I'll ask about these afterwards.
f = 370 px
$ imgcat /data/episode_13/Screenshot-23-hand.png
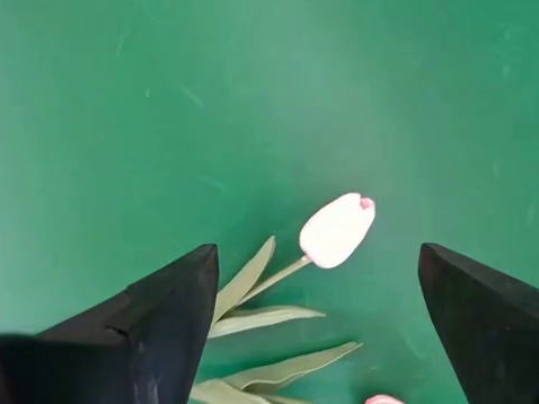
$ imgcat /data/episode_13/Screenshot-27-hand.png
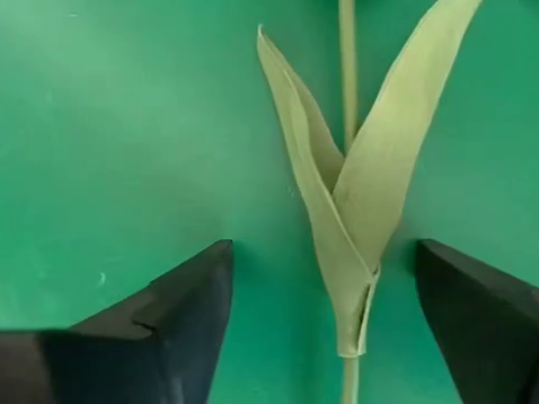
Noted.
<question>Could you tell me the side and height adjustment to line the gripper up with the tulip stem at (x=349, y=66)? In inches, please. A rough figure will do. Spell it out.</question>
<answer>Zero inches right, two inches up.</answer>
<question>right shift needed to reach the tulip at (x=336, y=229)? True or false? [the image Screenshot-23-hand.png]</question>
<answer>True.</answer>
